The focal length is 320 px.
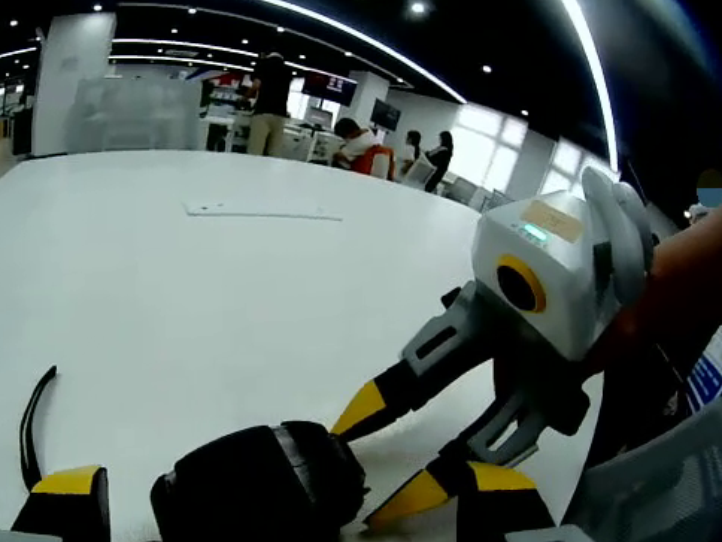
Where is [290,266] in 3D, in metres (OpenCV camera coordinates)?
(-0.084, -0.006, 0.370)

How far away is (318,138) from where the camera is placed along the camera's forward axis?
11.364ft

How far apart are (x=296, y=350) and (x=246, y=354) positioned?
4.3cm

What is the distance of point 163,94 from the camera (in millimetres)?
828

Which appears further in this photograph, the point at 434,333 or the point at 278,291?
the point at 278,291

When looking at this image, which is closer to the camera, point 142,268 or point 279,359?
point 279,359

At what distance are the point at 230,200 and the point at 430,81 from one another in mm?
6640

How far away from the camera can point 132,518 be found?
0.090m

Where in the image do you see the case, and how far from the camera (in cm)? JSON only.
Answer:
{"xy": [258, 511], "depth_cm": 6.8}

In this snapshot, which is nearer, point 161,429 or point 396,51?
point 161,429

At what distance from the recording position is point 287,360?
23.8 cm

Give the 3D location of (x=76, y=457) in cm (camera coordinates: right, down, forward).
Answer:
(-15.5, 10.1, 9.9)

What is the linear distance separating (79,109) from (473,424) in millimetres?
1264

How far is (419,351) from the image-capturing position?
190 millimetres

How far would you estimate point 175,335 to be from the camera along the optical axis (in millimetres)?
213

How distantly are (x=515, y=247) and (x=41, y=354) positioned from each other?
29.9cm

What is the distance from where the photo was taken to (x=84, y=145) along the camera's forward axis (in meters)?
0.691

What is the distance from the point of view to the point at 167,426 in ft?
0.485
